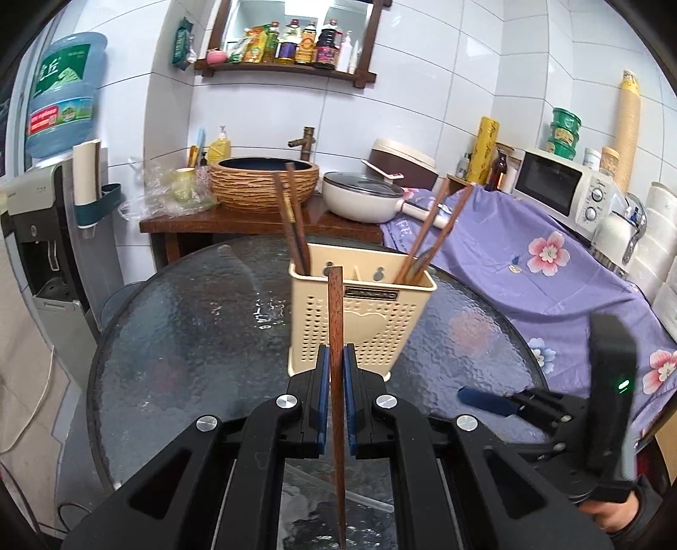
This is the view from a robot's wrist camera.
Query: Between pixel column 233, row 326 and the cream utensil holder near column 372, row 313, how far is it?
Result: 229 millimeters
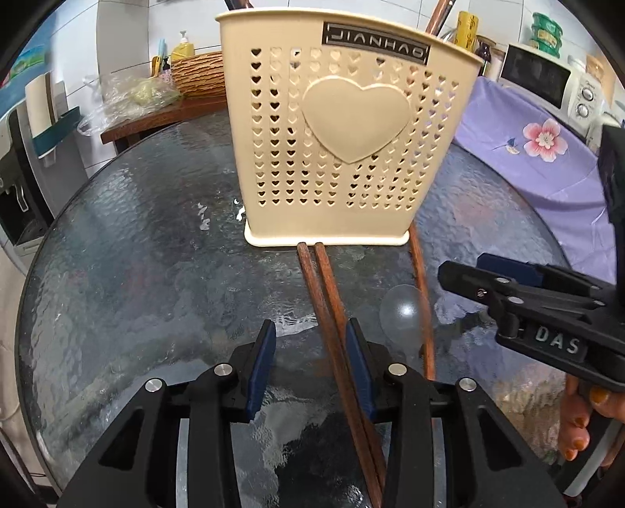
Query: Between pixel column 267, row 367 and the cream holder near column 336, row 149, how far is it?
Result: 114 millimeters
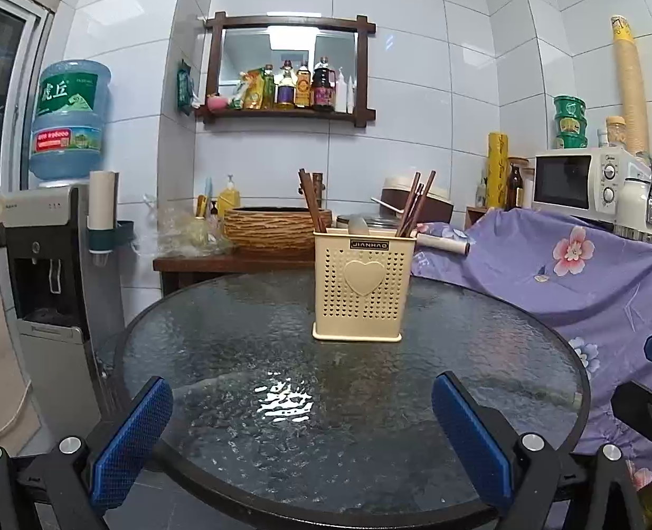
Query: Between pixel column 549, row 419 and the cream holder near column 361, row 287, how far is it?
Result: 308 millimeters
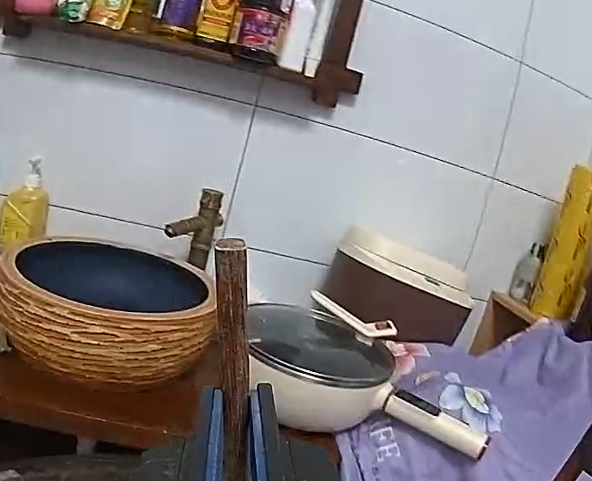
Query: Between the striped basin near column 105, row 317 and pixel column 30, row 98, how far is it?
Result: 582 millimeters
